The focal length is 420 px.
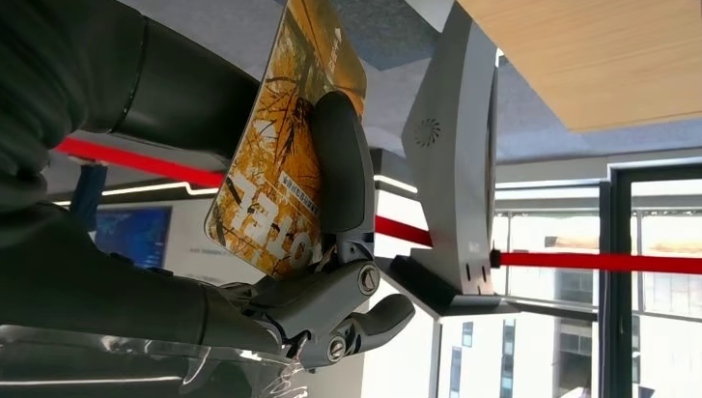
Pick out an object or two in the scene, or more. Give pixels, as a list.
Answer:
- orange-yellow printed room key card (280,156)

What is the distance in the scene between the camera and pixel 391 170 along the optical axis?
10.065 ft

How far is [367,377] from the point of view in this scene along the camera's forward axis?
289.7 cm

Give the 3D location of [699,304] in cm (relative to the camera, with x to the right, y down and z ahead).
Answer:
(205.5, 62.4, 250.4)

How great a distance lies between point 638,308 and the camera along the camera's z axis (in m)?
2.660

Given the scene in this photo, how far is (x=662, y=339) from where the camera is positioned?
256.7 centimetres

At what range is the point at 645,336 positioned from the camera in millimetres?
2616

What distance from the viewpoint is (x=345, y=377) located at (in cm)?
294.5

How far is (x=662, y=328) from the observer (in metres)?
2.576

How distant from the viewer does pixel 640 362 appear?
2.603m
